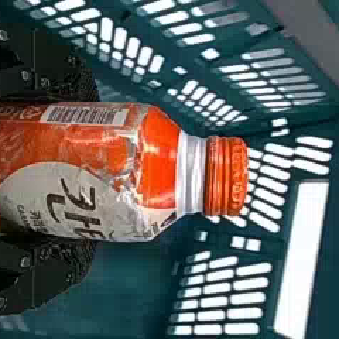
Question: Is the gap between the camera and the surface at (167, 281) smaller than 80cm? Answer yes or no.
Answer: yes

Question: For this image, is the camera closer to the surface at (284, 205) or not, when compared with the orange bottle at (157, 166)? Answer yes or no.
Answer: no

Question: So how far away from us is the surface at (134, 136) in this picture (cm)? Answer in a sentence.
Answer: Relative to the camera, the surface at (134, 136) sits at a depth of 13.1cm.

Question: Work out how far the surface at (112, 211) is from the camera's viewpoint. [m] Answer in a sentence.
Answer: The distance from the camera to the surface at (112, 211) is 0.134m.

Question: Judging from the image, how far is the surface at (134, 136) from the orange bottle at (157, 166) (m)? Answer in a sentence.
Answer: A string stretched from the surface at (134, 136) to the orange bottle at (157, 166) would measure 0.016m.

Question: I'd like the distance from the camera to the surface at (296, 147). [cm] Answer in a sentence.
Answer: The surface at (296, 147) is at a depth of 31.1cm.

